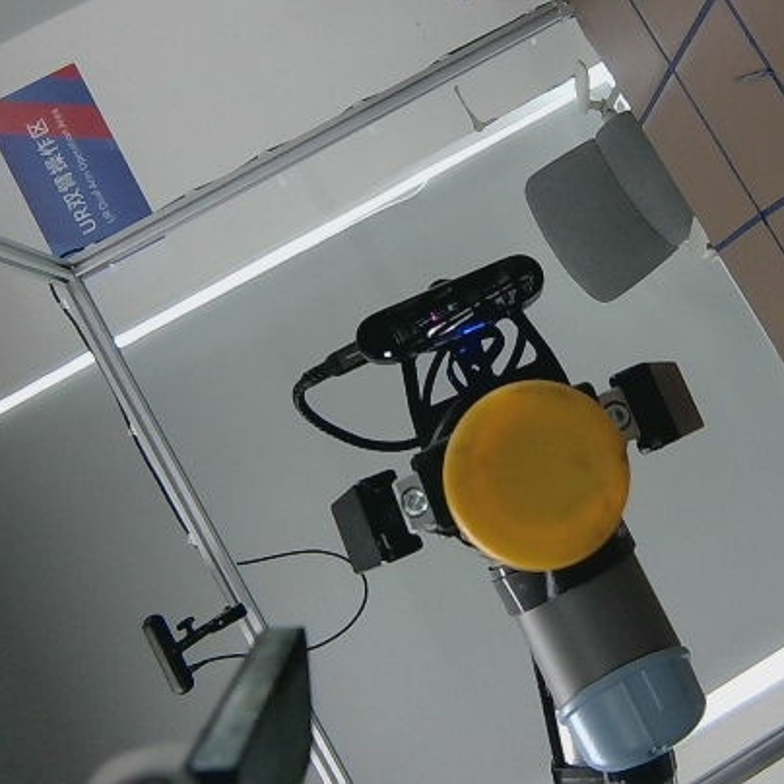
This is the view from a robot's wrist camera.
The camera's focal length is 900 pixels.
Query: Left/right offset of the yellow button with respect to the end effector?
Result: 0.7 cm left
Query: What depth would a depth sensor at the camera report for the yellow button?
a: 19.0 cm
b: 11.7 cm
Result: a
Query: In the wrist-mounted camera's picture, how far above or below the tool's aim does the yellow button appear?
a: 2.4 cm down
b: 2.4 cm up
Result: b
